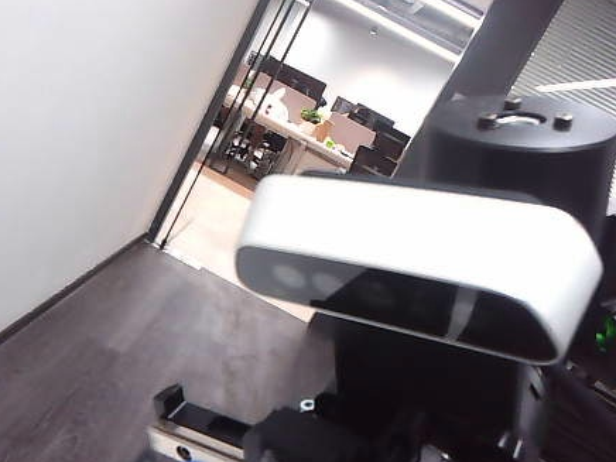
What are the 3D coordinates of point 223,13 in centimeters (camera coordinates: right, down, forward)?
(-32.6, -84.4, 246.2)

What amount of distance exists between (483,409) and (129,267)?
3.034 m

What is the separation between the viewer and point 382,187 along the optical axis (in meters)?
0.138

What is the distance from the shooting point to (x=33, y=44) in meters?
1.319

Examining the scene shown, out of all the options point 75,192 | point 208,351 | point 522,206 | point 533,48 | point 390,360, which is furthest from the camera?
point 533,48

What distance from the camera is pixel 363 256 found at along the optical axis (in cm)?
13.0

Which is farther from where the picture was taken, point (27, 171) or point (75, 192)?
point (75, 192)

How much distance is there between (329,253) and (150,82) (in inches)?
80.96

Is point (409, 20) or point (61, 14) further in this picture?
point (409, 20)

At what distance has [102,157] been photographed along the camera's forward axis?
77.82 inches

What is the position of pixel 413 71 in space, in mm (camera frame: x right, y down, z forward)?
(646, -985, 3992)

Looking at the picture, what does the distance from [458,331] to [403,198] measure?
0.096ft

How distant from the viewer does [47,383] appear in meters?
1.950

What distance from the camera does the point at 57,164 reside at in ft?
5.574

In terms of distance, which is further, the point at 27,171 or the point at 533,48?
the point at 533,48

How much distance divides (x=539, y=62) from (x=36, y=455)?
2.887 meters

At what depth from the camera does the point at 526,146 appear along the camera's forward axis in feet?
0.655

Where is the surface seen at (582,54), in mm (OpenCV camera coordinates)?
(1360, -879, 3283)

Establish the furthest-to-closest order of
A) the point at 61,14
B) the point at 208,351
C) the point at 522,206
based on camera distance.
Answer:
1. the point at 208,351
2. the point at 61,14
3. the point at 522,206

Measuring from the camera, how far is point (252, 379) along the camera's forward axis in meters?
2.654

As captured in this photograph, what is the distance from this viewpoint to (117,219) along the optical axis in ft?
8.215

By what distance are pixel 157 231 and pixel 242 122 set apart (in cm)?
112.4

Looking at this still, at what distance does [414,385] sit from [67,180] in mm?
1802
